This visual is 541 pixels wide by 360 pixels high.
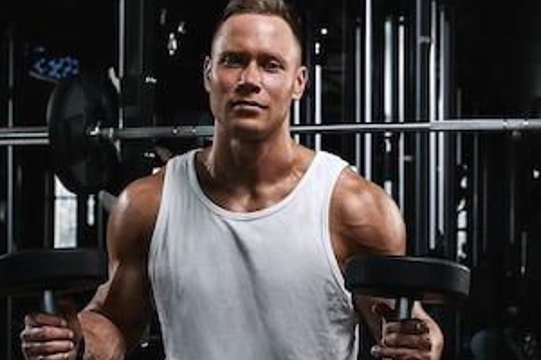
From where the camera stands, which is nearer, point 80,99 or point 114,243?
point 114,243

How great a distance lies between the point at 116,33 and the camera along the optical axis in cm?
746

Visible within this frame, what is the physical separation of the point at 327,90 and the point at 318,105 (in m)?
7.13

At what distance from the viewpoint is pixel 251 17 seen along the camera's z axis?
1.82 meters

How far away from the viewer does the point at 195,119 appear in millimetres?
2857

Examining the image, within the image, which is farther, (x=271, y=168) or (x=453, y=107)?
(x=453, y=107)

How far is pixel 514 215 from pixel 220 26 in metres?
5.11

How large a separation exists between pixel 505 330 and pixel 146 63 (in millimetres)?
1837

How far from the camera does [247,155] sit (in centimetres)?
181

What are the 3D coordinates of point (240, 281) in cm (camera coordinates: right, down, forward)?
(-5, 16, 173)

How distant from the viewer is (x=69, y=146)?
2.43 meters

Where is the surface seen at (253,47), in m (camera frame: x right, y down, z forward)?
(-0.03, -0.22, 1.79)

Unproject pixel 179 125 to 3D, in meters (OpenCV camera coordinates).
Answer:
(-0.22, -0.13, 2.60)

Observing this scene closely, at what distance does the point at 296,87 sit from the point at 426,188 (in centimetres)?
164

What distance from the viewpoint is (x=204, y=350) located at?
1.73 meters

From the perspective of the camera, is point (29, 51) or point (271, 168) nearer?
point (271, 168)

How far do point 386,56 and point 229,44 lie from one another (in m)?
1.77

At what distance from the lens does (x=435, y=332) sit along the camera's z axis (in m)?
1.65

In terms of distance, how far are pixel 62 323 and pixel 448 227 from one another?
2458 mm

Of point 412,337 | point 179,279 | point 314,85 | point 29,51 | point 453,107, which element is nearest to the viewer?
point 412,337

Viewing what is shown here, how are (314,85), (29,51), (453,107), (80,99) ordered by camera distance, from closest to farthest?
(80,99) → (314,85) → (453,107) → (29,51)

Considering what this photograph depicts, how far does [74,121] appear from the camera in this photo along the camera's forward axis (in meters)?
2.44

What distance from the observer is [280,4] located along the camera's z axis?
6.14 ft
